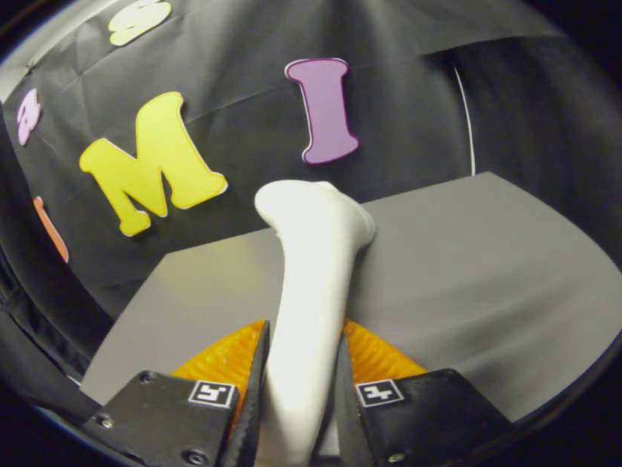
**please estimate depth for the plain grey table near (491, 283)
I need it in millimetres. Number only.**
124

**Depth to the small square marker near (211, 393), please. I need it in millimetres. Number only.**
58

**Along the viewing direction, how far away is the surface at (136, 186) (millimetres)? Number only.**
493

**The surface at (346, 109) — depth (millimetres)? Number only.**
457

